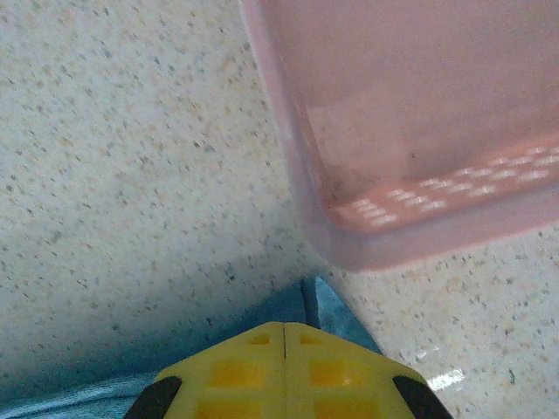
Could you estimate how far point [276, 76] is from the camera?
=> approx. 17.1 centimetres
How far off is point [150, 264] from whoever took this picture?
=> approx. 18.6 centimetres
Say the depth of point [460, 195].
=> approx. 16.7 centimetres
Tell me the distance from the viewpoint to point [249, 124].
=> approx. 17.5 centimetres
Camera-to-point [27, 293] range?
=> approx. 19.5 centimetres
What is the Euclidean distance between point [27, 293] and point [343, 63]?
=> approx. 21.6 centimetres
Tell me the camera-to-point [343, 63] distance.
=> approx. 16.7 centimetres
